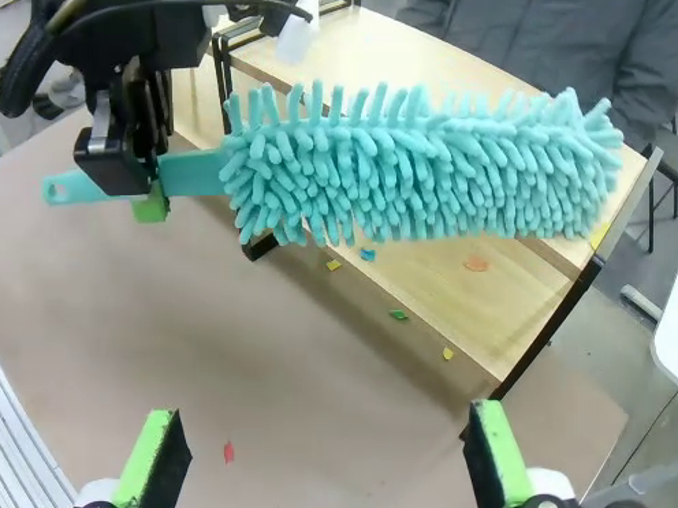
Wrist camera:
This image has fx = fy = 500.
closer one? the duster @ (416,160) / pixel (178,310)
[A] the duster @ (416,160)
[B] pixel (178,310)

A

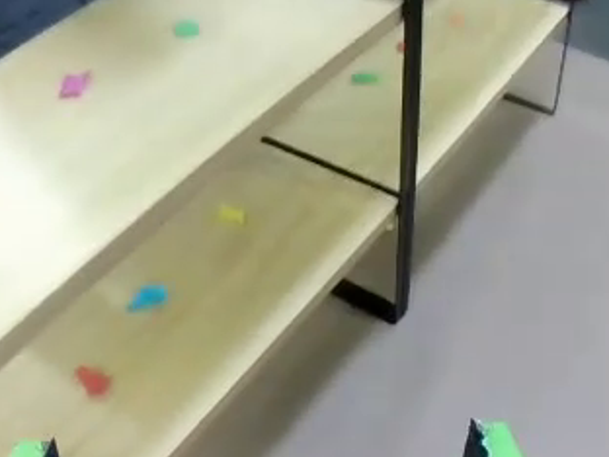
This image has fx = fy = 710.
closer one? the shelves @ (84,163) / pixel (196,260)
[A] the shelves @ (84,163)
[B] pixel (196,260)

A

